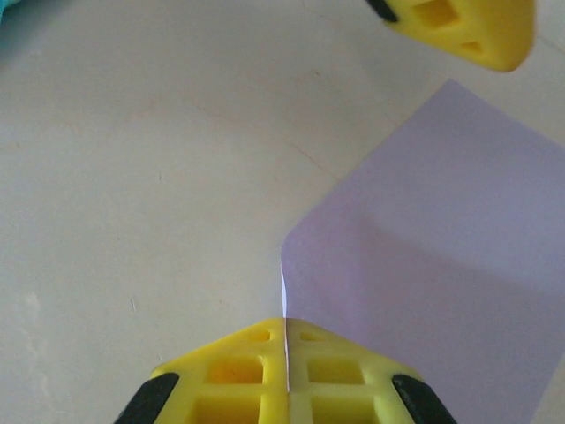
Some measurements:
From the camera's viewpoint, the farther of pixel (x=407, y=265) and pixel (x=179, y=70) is pixel (x=179, y=70).
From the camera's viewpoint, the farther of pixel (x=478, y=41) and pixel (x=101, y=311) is pixel (x=101, y=311).
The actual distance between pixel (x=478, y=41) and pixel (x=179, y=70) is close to 124 mm.
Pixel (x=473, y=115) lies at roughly 168 mm from the camera.
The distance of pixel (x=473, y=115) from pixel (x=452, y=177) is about 41 mm.
